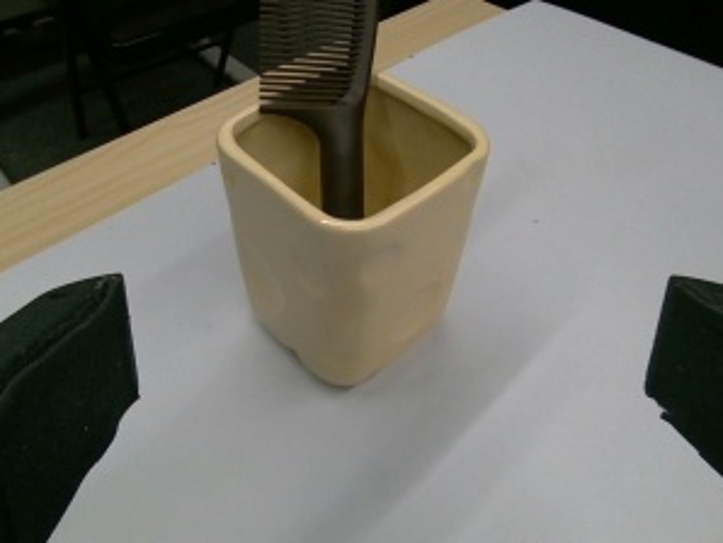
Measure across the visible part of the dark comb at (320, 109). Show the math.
Real size: about 4.2 cm
Edges: (260, 109), (365, 109)
Size in pixels = 365 - 260 = 105 px
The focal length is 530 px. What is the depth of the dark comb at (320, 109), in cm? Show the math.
Distance = focal length * real size / size in pixels = 530 * 4.2 / 105 = 21.2 cm
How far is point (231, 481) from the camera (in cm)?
22.2
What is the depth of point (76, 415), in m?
0.075
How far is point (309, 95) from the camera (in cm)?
21.0
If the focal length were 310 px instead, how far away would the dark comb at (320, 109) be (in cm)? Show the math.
Distance = focal length * real size / size in pixels = 310 * 4.2 / 105 = 12.4 cm
